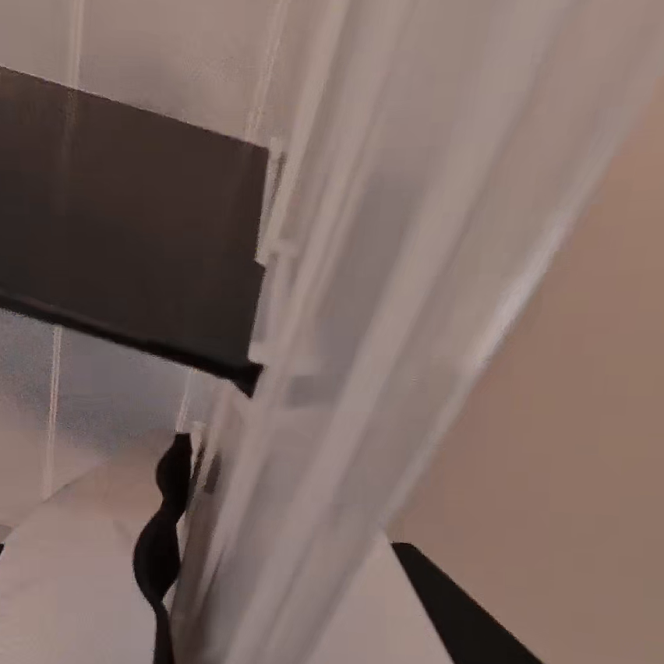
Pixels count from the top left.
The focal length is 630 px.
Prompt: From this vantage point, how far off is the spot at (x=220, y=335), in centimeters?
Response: 8.4cm

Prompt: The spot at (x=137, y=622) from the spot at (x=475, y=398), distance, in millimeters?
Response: 312mm

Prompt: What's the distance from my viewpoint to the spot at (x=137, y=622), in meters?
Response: 0.072m

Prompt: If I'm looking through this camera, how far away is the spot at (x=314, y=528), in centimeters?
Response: 5.8cm

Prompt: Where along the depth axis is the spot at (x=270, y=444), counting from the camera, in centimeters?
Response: 7.1cm

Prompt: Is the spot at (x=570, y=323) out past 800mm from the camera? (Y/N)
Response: N

